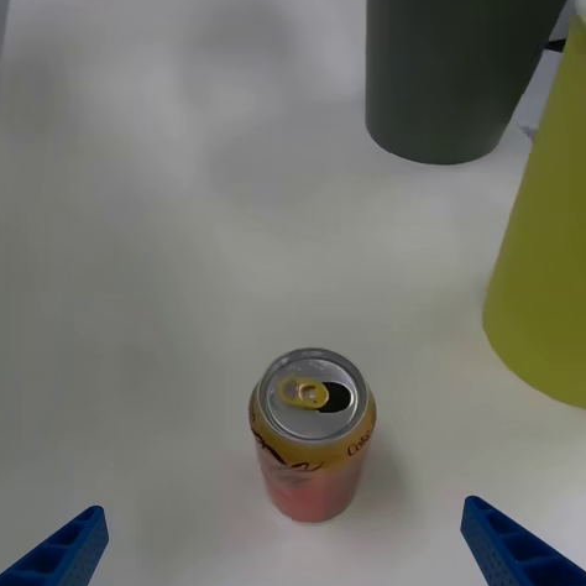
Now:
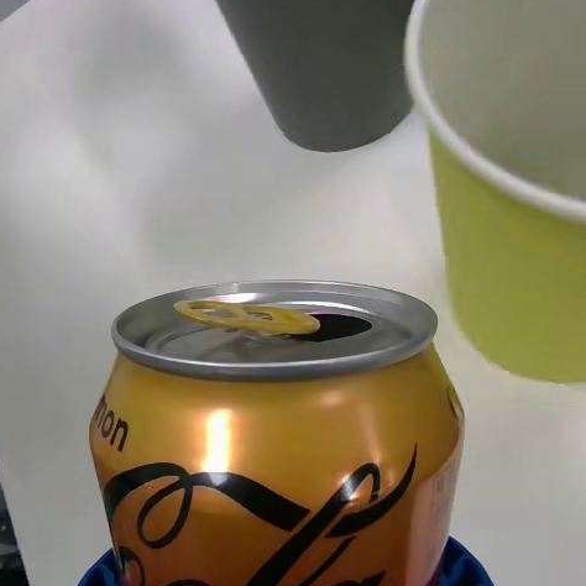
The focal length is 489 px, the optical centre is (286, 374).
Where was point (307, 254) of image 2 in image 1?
[362, 229]
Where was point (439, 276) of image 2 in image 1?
[480, 284]
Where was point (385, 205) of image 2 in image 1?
[446, 216]
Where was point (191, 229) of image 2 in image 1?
[259, 174]
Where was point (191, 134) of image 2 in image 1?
[286, 106]
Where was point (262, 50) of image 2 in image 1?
[395, 34]
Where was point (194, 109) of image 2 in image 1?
[296, 90]
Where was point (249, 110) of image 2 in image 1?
[345, 108]
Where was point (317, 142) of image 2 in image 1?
[402, 146]
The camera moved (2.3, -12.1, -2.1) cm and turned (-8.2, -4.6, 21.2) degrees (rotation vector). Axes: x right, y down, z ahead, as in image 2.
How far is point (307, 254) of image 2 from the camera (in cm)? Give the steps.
Same point in image 1: (362, 229)
Lens distortion: small
With the camera's turn undone = (362, 229) rotated by (8.2, 4.6, -21.2) degrees = (332, 121)
Disparity in y = 121 - 254 = -133 px
Pixels from centre = 121 - 374 = -253 px
Depth = (focal length * move down - pixels from centre * move ahead) / disparity = (489 * (-12.1) - (-253) * (-2.1)) / (-133) = (-5916.9 - 531.3) / (-133) = -6448.2 / (-133) = 48.5 cm
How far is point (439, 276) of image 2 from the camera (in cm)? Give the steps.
Same point in image 1: (480, 284)
Lens distortion: small
With the camera's turn undone = (480, 284) rotated by (8.2, 4.6, -21.2) degrees = (473, 128)
Disparity in y = 128 - 276 = -148 px
Pixels from centre = 128 - 374 = -246 px
Depth = (focal length * move down - pixels from centre * move ahead) / disparity = (489 * (-12.1) - (-246) * (-2.1)) / (-148) = (-5916.9 - 516.6) / (-148) = -6433.5 / (-148) = 43.5 cm
